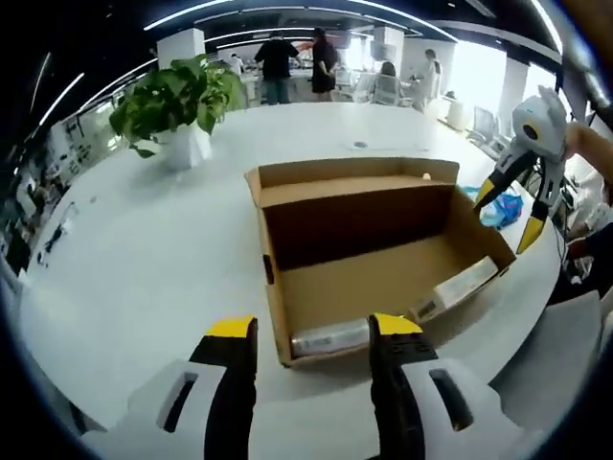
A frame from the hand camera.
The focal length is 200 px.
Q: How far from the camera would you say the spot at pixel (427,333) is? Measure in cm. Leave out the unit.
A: 19.3
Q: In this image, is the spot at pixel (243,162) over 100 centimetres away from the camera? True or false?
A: false
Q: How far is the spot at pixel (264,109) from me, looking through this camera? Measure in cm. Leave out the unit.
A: 81.7
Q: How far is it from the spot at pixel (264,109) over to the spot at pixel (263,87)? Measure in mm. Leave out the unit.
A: 2109
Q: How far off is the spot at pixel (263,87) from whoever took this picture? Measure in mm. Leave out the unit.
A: 2295
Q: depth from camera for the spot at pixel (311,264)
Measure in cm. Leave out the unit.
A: 26.1
